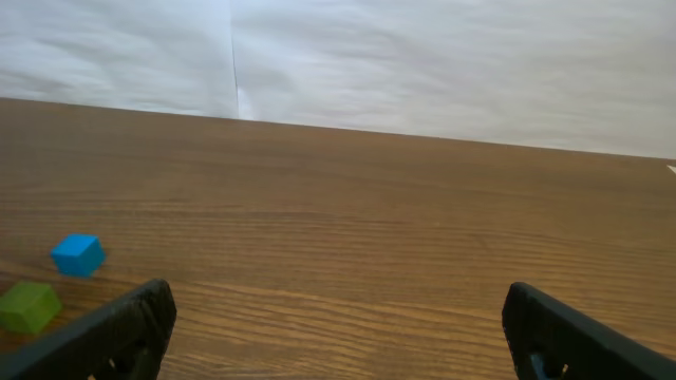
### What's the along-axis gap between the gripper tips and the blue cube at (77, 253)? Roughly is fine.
approximately 16 centimetres

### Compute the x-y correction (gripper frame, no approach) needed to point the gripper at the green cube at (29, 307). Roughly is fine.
left 23 centimetres; down 12 centimetres

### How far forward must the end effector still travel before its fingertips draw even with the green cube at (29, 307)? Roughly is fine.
approximately 11 centimetres

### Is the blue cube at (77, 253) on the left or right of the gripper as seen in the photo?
left

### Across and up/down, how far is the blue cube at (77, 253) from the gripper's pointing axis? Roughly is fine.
left 23 centimetres; down 11 centimetres

